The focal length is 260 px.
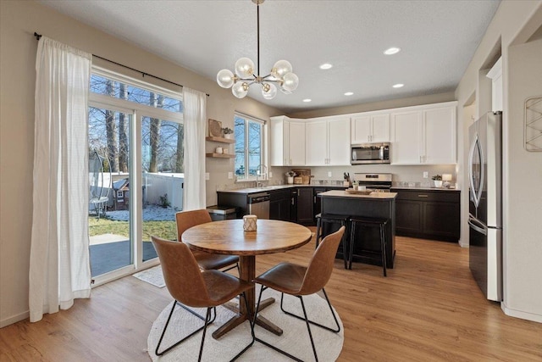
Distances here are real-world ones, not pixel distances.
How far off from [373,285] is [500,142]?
1.84m

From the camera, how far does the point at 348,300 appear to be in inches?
100

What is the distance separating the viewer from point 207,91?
13.7 feet

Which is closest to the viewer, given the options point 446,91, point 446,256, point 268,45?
point 268,45

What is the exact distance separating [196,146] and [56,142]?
165 centimetres

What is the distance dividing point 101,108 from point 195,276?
2429 mm

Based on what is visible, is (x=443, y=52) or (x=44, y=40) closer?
(x=44, y=40)

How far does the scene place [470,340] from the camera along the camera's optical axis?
192 cm

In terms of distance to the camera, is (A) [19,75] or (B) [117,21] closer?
(A) [19,75]

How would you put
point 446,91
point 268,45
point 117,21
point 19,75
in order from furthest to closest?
point 446,91 > point 268,45 > point 117,21 > point 19,75

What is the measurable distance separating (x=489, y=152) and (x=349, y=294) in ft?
6.16

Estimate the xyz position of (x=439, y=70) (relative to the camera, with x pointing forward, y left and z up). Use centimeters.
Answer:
(395, -255, 167)

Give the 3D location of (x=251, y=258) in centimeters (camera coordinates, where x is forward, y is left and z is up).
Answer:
(209, 15, -62)

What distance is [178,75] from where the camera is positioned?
12.1 feet

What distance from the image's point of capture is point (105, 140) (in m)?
3.00

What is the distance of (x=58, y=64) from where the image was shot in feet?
7.79

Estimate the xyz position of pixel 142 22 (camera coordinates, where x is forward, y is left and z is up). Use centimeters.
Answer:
(263, 130, 160)

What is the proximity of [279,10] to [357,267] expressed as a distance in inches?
122

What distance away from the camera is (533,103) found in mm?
2105

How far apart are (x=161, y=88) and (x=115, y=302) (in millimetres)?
2595

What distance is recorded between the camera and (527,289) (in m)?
2.17

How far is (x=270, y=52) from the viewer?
327 cm

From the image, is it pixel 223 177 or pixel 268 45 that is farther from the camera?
pixel 223 177
